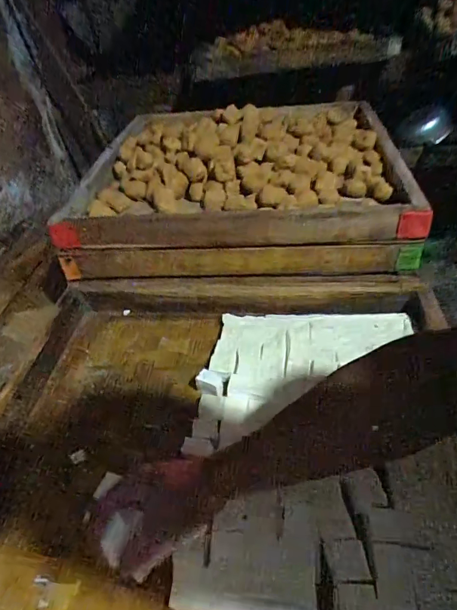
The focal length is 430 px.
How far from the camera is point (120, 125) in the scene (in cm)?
129.2

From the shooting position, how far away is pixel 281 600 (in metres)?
0.40

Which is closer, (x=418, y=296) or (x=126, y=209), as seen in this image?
(x=418, y=296)

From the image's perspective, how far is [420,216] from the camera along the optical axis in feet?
2.07

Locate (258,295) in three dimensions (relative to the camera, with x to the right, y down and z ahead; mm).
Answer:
(49, -15, 719)

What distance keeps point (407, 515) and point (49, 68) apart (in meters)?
1.31

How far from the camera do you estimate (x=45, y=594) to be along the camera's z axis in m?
0.42

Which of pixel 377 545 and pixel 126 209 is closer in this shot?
pixel 377 545

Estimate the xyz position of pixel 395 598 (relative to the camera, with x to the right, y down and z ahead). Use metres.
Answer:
(0.153, 0.269, 0.393)

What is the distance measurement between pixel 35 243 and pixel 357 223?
3.020ft

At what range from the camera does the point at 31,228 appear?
45.88 inches

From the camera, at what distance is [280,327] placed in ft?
2.20

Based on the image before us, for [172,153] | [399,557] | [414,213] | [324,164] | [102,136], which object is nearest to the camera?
[399,557]

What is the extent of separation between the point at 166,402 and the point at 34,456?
0.17 meters

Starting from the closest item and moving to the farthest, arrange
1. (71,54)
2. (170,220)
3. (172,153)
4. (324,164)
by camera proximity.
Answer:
(170,220) → (324,164) → (172,153) → (71,54)

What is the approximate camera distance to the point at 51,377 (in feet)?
2.15

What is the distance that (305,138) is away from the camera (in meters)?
0.90

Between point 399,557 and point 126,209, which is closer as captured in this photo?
point 399,557

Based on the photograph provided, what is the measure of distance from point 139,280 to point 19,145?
2.661ft

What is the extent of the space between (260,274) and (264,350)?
5.81 inches

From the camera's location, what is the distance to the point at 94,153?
1451 millimetres

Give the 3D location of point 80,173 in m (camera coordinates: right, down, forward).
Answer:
(-0.543, -0.481, 1.571)

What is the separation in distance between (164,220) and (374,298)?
1.197ft
